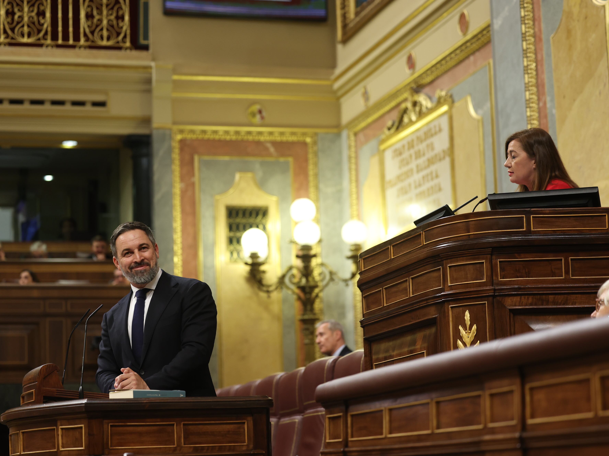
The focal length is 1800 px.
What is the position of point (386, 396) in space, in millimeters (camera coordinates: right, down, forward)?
(209, 430, 4588)

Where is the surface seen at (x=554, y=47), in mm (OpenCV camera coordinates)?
(1623, -1178, 11701)

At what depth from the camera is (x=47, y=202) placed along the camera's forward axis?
2681 cm

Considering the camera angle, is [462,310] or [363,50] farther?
[363,50]

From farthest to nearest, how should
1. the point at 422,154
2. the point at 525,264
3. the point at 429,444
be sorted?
the point at 422,154 → the point at 525,264 → the point at 429,444

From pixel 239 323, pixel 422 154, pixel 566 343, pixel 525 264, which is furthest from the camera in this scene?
pixel 239 323

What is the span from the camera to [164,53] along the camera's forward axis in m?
19.0

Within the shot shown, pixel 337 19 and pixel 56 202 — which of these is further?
pixel 56 202

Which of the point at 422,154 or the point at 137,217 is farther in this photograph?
the point at 137,217

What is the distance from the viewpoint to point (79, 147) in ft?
69.7

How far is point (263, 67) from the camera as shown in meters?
19.2

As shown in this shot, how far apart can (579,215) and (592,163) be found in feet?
15.6

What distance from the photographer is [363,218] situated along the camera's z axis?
60.3 feet

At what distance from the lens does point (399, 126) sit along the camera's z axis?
16555 millimetres

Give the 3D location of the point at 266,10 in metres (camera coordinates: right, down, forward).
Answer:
(-0.41, -2.34, 19.34)

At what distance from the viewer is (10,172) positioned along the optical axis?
26950 mm

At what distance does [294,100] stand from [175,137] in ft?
4.78

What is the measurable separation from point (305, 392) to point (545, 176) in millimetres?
3168

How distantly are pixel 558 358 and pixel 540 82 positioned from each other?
28.4 ft

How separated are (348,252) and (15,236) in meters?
8.85

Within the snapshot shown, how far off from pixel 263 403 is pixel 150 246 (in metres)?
1.16

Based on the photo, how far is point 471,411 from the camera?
3956 mm

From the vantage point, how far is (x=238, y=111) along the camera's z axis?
63.2 ft
